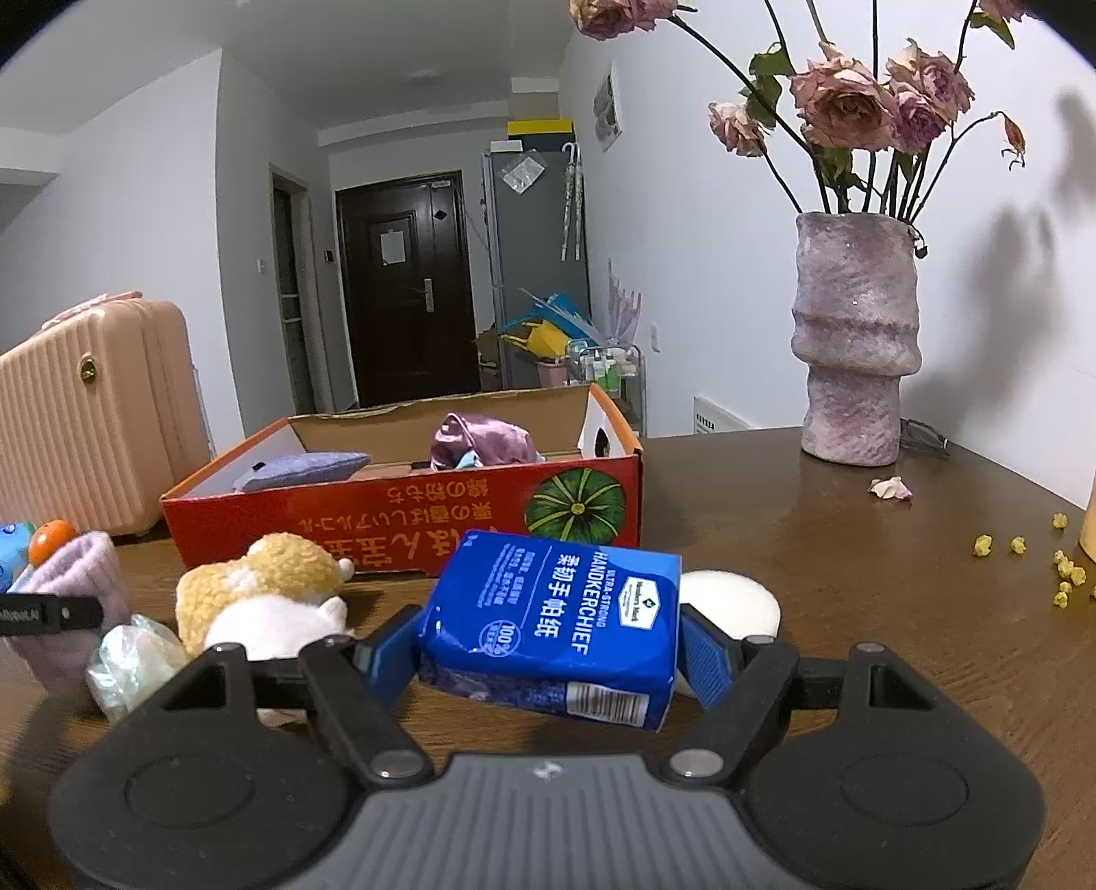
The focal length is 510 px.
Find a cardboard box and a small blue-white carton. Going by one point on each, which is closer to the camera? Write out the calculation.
Cardboard box: pixel (405, 520), depth ≈ 28.8 cm
Small blue-white carton: pixel (546, 626), depth ≈ 12.1 cm
Compare the depths: 12.1 < 28.8
Closer: small blue-white carton
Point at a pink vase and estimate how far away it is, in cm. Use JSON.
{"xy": [857, 322], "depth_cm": 36.5}
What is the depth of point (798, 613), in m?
0.24
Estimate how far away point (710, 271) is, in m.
1.19
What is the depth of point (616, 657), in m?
0.11
